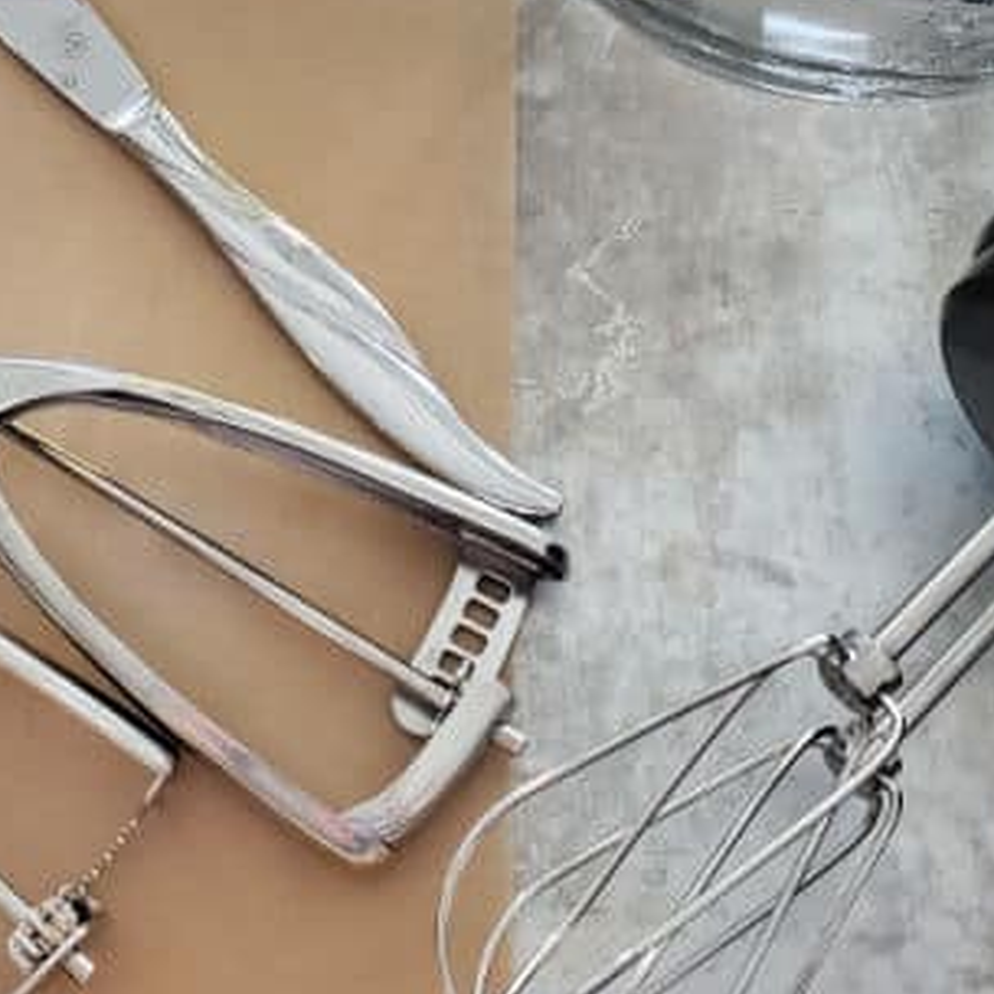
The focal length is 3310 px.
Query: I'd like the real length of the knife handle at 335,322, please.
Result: 11.9 cm.
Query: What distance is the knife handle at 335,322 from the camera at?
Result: 69.8 cm.
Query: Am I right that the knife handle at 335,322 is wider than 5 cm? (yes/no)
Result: No.
